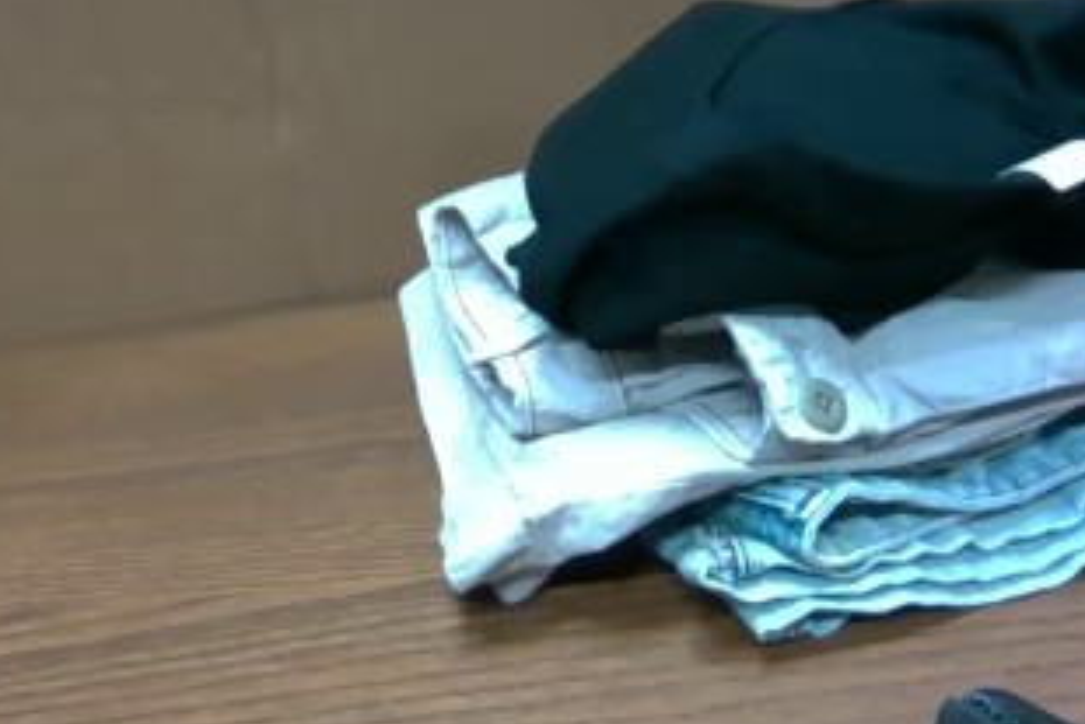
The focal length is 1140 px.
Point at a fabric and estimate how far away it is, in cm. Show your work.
Position in the image: (974, 529)
Edge pixels: (966, 455), (997, 599)
Span in the image = sqrt((997 - 966)^2 + (599 - 455)^2) = 147 px
True span ≈ 4.5 cm
Distance from the camera = focal length * true span / span in the image = 1140 * 4.5 / 147 = 34.9 cm
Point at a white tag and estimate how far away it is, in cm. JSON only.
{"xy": [1076, 159], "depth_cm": 32.6}
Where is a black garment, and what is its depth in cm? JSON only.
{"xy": [771, 166], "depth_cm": 33.0}
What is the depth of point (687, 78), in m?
0.406
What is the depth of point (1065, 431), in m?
0.359
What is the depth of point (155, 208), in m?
0.631
